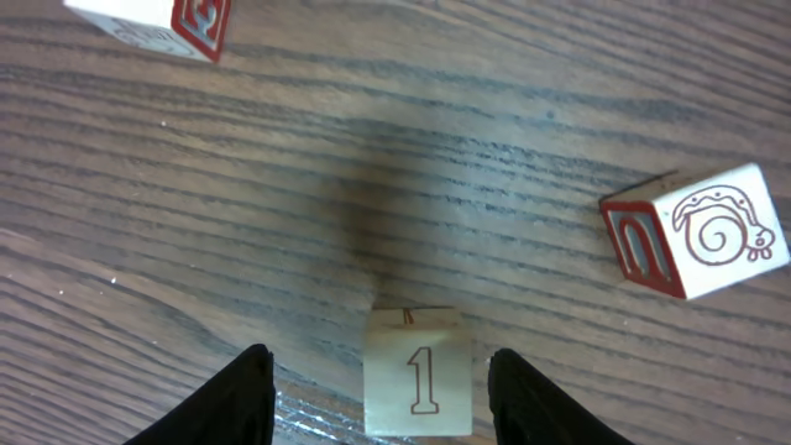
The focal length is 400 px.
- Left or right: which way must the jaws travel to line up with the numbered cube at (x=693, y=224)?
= right
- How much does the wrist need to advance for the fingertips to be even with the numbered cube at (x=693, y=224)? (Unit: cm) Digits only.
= 2.6
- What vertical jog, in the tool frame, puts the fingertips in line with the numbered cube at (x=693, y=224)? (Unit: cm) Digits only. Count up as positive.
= 2.6
